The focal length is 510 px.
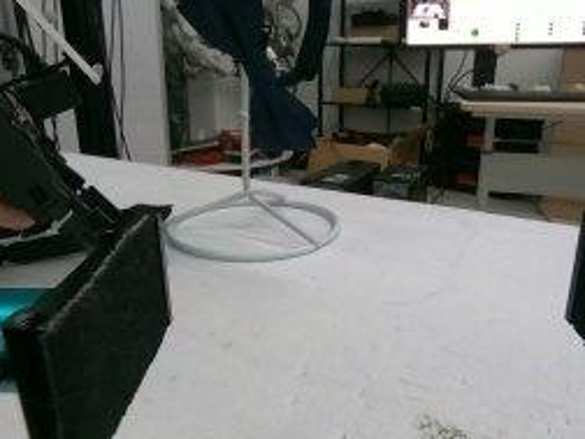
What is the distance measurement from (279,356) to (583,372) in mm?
138

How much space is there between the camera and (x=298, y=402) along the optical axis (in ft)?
0.674

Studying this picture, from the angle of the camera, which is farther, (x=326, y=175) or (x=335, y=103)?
(x=335, y=103)

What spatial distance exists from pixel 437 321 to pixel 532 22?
5.363 ft

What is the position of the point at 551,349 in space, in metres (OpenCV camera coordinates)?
(0.125, 0.063, 0.237)

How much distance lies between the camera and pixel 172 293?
11.81 inches

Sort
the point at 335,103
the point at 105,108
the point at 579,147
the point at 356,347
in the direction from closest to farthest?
the point at 356,347, the point at 105,108, the point at 579,147, the point at 335,103

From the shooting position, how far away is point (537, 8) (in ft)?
5.115

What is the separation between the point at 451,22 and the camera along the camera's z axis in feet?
5.371

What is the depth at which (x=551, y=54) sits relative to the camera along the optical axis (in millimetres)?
2710

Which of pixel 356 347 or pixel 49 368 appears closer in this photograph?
pixel 49 368

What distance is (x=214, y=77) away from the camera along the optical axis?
3.062m

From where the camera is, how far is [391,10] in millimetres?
3132

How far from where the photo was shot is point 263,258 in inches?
13.61

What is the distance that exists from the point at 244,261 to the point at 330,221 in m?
0.099

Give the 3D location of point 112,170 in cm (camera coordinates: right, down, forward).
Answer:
(-21.2, -5.8, 60.6)

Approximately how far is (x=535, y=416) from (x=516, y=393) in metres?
0.014

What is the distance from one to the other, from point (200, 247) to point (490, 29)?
1.571 metres

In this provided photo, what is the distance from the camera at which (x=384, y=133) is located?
3008 mm

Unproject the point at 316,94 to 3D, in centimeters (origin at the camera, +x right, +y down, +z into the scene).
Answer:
(16.9, -84.4, 339.8)

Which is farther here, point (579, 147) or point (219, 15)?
point (579, 147)

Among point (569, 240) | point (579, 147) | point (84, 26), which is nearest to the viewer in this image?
point (569, 240)
